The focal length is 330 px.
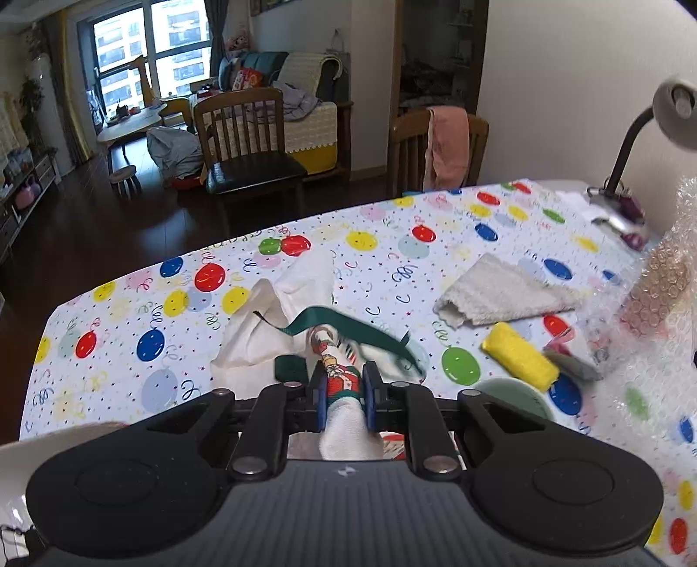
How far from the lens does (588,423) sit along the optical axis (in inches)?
9.92

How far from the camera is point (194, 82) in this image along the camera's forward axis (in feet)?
10.778

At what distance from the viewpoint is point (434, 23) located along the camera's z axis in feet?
8.381

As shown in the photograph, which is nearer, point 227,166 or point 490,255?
point 490,255

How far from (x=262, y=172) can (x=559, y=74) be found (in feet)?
4.011

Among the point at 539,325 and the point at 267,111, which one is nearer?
the point at 539,325

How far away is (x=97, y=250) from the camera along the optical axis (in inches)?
65.47

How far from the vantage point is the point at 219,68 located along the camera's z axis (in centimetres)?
311.9

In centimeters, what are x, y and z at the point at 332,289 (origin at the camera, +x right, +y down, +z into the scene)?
(-1.5, -0.1, 38.1)

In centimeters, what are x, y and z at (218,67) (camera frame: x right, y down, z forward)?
(-166.1, -291.0, 329.3)

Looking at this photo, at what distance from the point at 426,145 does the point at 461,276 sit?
78.1 centimetres

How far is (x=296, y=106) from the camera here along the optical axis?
150.9 centimetres

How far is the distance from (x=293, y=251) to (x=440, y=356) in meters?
0.238

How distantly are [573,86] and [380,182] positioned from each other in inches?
59.98

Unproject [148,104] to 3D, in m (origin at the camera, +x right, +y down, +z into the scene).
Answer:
(-2.488, -2.356, 3.070)

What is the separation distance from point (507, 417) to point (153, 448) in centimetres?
8.8

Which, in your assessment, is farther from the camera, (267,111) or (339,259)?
(267,111)

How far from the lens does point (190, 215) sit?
1.883 meters

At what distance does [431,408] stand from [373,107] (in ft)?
6.979

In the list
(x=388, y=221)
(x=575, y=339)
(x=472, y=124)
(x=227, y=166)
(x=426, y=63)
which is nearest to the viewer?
(x=575, y=339)

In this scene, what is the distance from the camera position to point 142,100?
10.263 feet

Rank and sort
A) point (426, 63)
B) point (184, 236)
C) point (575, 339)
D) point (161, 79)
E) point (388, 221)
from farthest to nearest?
point (161, 79)
point (426, 63)
point (184, 236)
point (388, 221)
point (575, 339)

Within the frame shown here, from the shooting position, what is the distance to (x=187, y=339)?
332 millimetres
